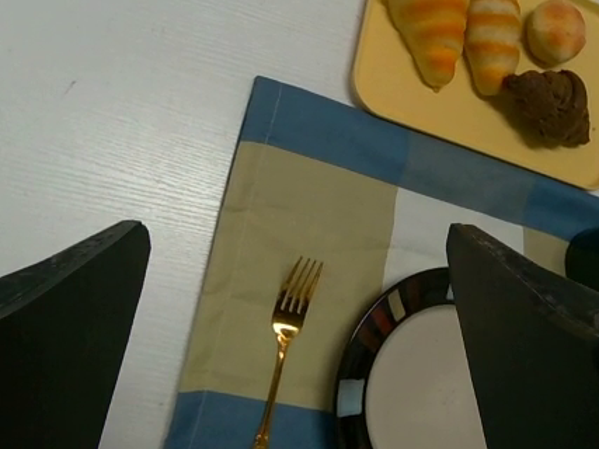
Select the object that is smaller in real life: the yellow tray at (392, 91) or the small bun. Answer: The small bun.
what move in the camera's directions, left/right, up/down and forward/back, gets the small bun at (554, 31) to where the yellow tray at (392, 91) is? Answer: Left by 17.1 cm, down by 6.8 cm, back by 4.3 cm.
